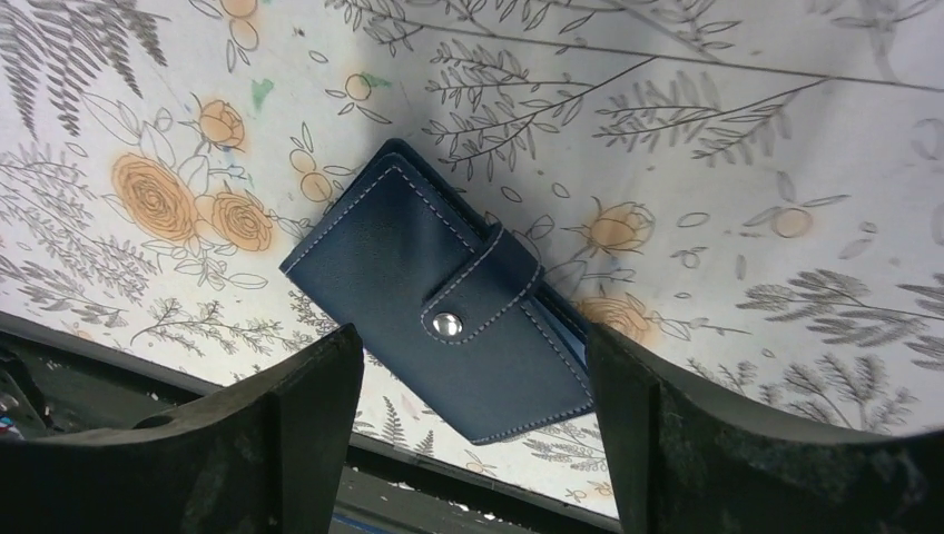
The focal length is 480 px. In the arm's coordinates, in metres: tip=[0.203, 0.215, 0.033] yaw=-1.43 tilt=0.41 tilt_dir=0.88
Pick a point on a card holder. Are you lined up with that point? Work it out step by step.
Card holder: at (418, 273)
Where the gripper would land: (479, 319)
Error right in the image ≈ -0.022 m
Error up in the image ≈ 0.012 m
Image right, in the arm's axes = (cos(yaw), sin(yaw)) = (cos(-1.43), sin(-1.43)) = (0.140, -0.990)
Image up, in the arm's axes = (-sin(yaw), cos(yaw)) = (0.990, 0.140)
Move = error right × image right + error up × image up = -0.022 × (0.140, -0.990) + 0.012 × (0.990, 0.140) = (0.009, 0.023) m
Goal = tip + move = (0.203, 0.215) + (0.009, 0.023) = (0.212, 0.238) m
Length of the move = √(0.009² + 0.023²) = 0.025 m
Lined up (within 0.02 m)? 0.025 ≥ 0.02, so no
